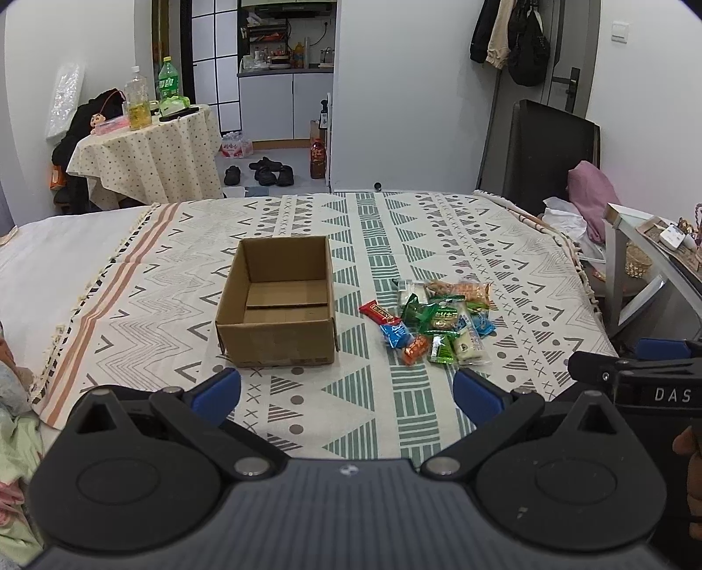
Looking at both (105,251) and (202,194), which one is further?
(202,194)

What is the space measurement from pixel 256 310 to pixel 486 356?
1.242 ft

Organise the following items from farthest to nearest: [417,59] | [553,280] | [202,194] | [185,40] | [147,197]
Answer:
[185,40], [417,59], [202,194], [147,197], [553,280]

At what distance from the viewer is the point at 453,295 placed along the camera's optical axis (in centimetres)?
51.9

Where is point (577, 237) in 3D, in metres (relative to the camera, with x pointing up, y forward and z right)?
(0.159, 0.775, 0.672)

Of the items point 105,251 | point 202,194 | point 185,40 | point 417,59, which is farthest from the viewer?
point 185,40

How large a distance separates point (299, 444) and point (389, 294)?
0.309 meters

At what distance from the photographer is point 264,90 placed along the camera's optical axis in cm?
238.6

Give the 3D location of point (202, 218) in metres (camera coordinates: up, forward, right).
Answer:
(0.199, 0.807, -0.394)

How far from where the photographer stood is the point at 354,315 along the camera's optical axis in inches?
20.98

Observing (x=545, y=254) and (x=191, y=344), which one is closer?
(x=191, y=344)

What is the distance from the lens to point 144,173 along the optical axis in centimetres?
85.4

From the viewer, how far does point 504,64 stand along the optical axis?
1.156 metres

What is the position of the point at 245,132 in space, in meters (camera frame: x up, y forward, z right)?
(1.462, 2.632, -0.948)

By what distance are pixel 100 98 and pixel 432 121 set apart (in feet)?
5.979

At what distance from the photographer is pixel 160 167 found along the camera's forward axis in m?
0.891

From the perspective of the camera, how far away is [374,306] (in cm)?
52.9

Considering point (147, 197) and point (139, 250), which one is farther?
point (147, 197)

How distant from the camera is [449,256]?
2.244 ft

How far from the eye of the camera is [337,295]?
57.1cm

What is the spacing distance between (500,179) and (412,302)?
1.486m

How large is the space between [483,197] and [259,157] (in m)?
2.160

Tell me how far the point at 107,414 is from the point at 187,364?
1.377ft
